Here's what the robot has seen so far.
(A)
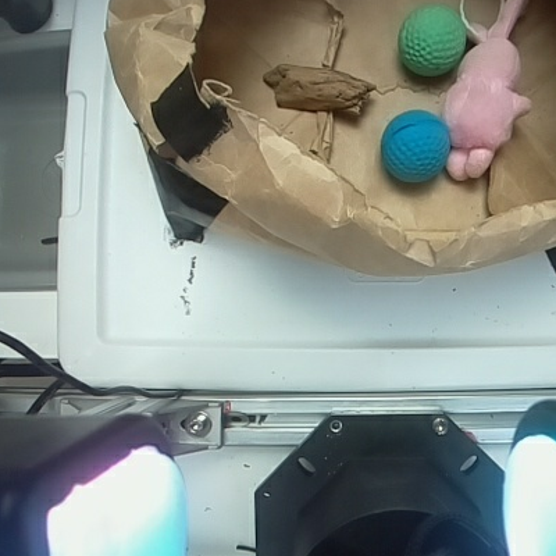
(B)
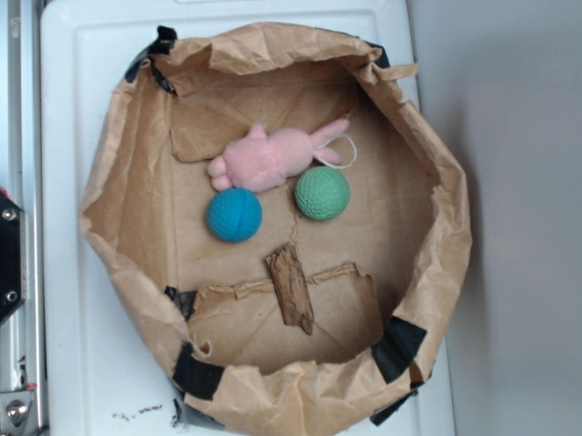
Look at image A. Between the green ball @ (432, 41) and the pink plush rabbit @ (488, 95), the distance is 48mm.
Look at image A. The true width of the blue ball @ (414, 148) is 39mm.
